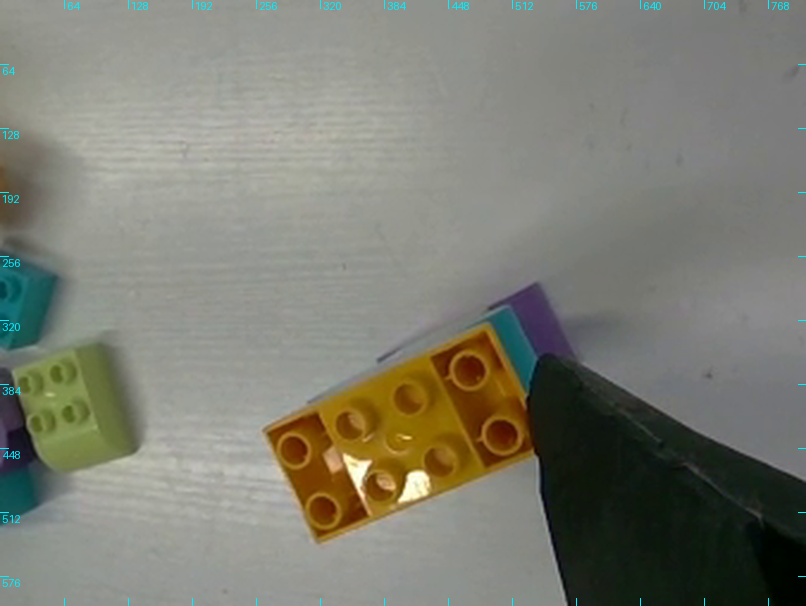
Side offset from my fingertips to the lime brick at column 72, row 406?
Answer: Left 7.9 centimetres.
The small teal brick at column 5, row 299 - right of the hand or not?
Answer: No.
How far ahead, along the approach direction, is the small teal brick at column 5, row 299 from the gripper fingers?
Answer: Roughly 14.1 centimetres.
